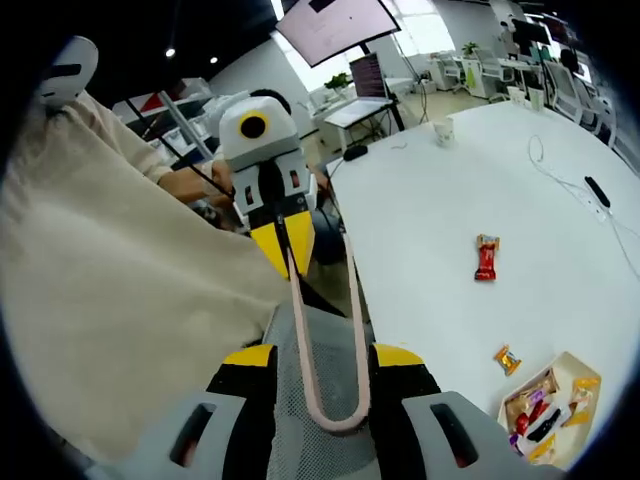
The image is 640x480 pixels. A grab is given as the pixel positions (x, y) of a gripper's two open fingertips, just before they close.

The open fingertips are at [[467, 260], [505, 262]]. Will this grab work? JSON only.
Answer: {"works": true}

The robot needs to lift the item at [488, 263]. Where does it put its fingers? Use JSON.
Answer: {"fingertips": [[473, 257], [499, 261]]}

